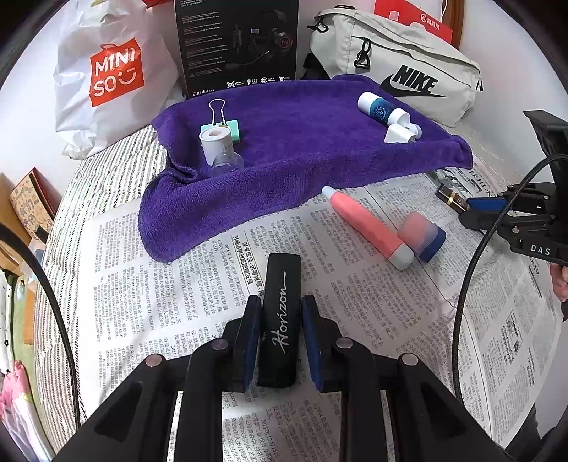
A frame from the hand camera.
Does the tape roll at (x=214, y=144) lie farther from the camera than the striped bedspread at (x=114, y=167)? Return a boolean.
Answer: false
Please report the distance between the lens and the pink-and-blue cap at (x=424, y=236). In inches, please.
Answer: Looks like 5.3in.
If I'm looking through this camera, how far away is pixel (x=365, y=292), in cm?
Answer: Roughly 12.9cm from the viewpoint.
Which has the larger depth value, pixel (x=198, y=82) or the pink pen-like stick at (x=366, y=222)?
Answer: Looks like pixel (x=198, y=82).
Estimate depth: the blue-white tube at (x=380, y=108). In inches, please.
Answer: It's roughly 9.1in from the lens.
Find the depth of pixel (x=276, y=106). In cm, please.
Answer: It's roughly 26.4cm from the lens.
